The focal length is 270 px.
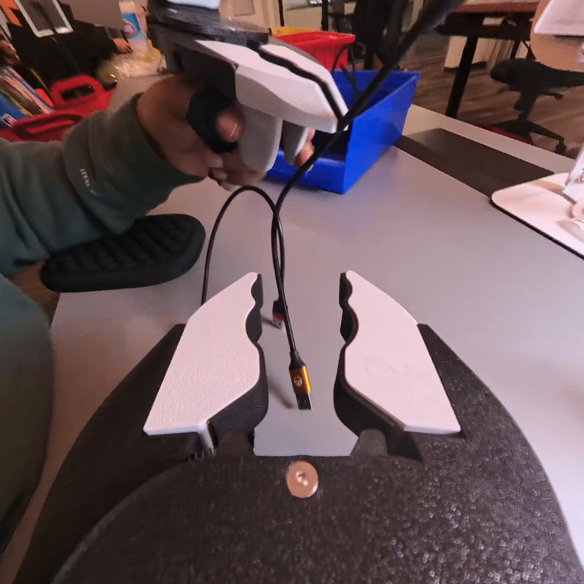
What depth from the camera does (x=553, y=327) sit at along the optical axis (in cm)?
22.2

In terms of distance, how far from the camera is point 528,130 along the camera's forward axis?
197.6 cm

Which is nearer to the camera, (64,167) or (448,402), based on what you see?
(448,402)

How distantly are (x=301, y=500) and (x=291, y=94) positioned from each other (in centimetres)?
15.7

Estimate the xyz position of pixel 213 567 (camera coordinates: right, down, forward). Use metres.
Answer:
(-0.012, 0.041, 0.040)

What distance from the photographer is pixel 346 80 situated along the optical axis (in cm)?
53.0

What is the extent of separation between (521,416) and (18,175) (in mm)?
495

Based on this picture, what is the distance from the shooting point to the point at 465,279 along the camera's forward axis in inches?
10.58

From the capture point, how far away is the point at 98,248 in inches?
13.25

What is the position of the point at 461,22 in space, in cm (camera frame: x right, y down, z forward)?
(101.9, -160.9, 155.2)

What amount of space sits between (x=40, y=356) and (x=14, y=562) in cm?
14.5

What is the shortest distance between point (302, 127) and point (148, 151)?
14.6 cm

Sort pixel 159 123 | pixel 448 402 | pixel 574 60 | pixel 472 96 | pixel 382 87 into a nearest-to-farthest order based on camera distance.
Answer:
pixel 448 402
pixel 159 123
pixel 574 60
pixel 382 87
pixel 472 96

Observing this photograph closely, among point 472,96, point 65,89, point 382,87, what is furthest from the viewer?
point 472,96

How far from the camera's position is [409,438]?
60 mm

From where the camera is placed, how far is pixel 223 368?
7.7 cm

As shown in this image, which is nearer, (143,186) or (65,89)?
(143,186)

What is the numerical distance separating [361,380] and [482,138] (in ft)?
2.10

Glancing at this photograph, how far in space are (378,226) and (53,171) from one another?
36.6cm

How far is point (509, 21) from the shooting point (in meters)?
1.38

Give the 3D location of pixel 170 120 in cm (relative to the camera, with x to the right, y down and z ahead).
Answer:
(-9.1, -13.0, 20.7)

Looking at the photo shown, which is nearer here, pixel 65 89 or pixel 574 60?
pixel 574 60

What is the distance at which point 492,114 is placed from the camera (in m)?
2.65
